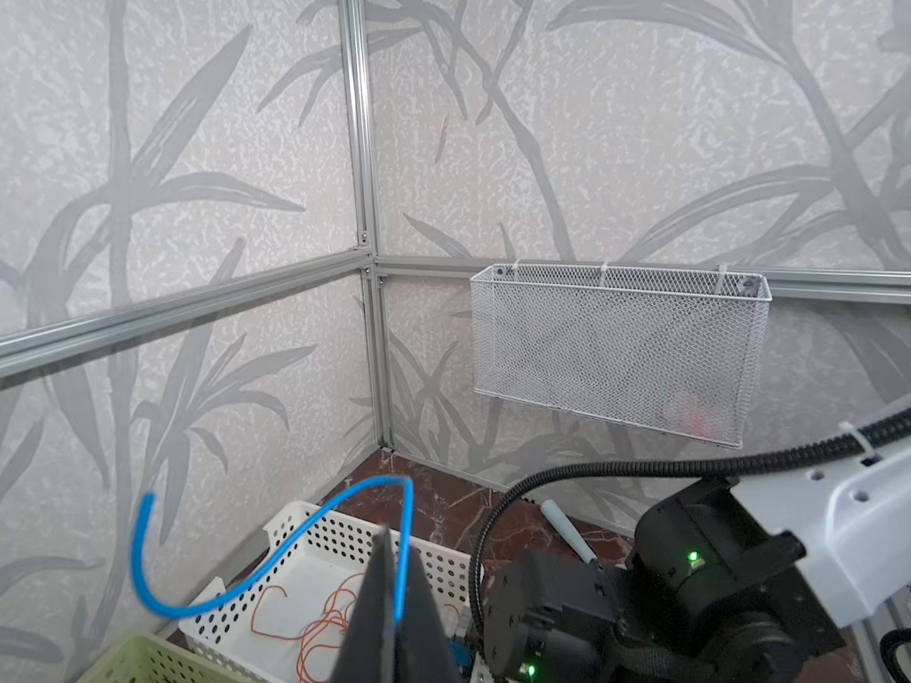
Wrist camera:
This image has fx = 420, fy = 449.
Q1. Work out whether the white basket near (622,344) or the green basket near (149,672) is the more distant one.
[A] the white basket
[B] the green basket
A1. A

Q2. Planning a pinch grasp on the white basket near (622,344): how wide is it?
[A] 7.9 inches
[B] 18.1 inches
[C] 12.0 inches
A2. A

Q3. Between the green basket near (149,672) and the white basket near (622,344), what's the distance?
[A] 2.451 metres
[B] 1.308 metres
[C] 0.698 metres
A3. C

